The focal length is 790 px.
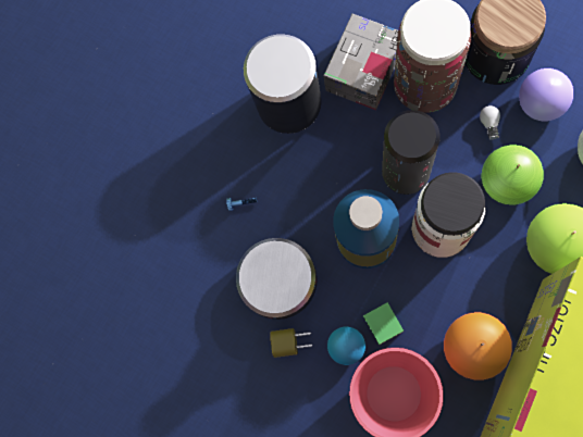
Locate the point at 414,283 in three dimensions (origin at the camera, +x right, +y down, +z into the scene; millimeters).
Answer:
(134, 70, 853)

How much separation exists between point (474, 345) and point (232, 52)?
43.5 cm

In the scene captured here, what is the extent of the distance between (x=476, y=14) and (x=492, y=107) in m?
0.11

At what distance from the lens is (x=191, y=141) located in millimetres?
912

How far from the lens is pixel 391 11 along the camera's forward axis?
921 millimetres

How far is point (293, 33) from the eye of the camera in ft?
3.04

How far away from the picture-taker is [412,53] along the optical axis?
0.76 m

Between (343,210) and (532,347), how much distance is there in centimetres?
21.9

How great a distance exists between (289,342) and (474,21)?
0.39 metres

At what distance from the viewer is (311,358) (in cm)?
84.8

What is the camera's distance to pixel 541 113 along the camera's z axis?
83.9 centimetres

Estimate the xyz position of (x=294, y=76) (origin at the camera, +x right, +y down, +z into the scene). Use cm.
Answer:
(0.3, -14.4, 79.9)

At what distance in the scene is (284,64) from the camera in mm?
803

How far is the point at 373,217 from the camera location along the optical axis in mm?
729

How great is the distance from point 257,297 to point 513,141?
332mm

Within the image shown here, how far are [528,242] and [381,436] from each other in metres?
0.25

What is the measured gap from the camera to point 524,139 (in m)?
0.87

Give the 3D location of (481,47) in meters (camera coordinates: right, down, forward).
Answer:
(0.197, -0.178, 0.820)
